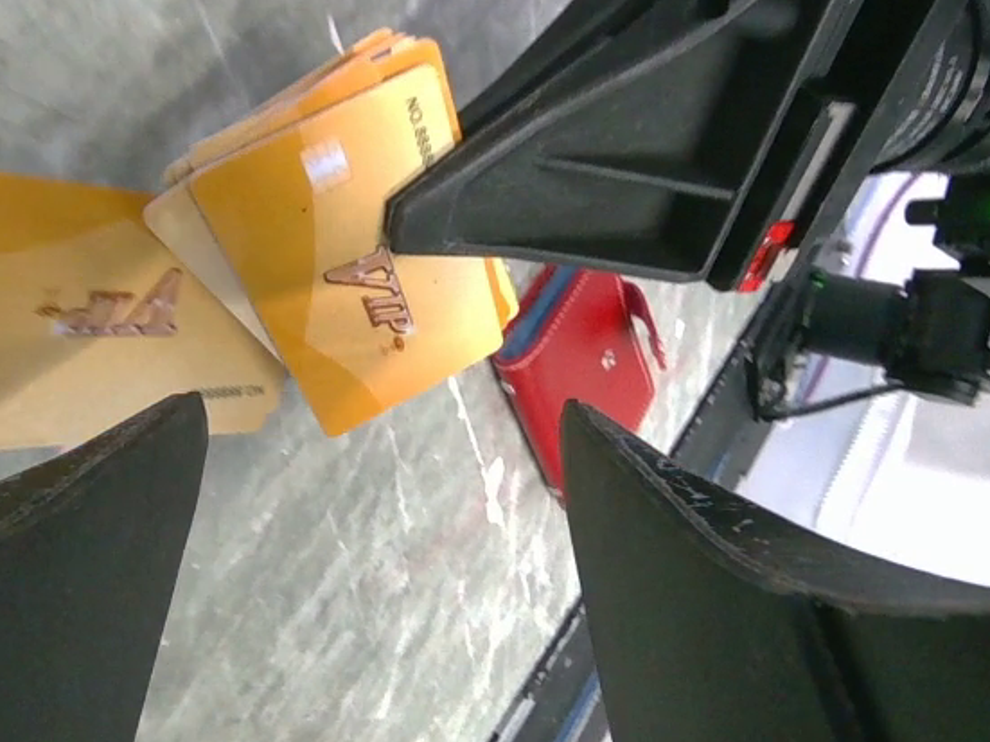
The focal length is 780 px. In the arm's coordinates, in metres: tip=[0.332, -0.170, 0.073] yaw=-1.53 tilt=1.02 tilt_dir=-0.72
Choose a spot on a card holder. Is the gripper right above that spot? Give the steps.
Card holder: at (568, 356)
Spot straight below the gripper: (196, 356)
Offset right in the picture ≈ 0.161 m
Offset up in the picture ≈ -0.030 m
Picture right, in the arm's axes = (cos(yaw), sin(yaw)) = (cos(-1.53), sin(-1.53)) = (0.041, -0.999)
Picture up, in the arm's axes = (-sin(yaw), cos(yaw)) = (0.999, 0.041)
Move = offset right × picture right + offset up × picture up = 0.161 × (0.041, -0.999) + (-0.030) × (0.999, 0.041) = (-0.023, -0.162) m
Goal = tip + move = (0.332, -0.170) + (-0.023, -0.162) = (0.309, -0.332) m
Distance to move = √((-0.023)² + (-0.162)²) = 0.164 m
Lined up (within 0.02 m)? 0.164 ≥ 0.02, so no
